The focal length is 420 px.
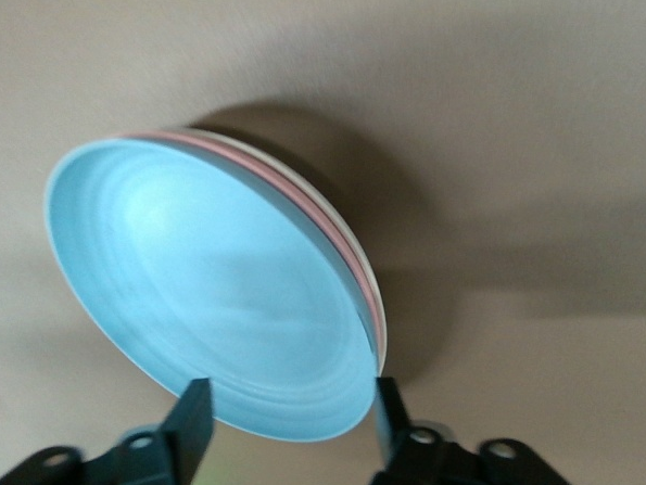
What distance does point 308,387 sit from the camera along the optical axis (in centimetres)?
23.9

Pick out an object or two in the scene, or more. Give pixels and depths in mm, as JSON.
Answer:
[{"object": "beige plate", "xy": [365, 266], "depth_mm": 177}]

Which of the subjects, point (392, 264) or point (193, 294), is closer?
point (392, 264)

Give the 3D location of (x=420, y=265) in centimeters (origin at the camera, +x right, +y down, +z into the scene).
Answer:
(4.9, 1.1, 21.0)

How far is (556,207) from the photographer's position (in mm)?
173

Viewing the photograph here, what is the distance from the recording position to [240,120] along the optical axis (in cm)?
20.6

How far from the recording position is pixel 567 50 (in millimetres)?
148

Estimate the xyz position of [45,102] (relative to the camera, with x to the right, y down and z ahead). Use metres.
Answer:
(-0.166, -0.084, 0.248)

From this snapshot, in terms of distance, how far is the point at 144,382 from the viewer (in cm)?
33.8

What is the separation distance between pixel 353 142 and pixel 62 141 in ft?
0.610

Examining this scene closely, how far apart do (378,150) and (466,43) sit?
55mm

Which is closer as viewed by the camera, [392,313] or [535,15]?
[535,15]

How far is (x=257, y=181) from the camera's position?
0.501 feet

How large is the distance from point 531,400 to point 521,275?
7.7 cm

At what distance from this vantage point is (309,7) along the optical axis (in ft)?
0.571

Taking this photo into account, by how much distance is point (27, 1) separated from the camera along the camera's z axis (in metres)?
0.217

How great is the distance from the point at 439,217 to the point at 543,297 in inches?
2.39

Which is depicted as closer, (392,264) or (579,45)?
(579,45)
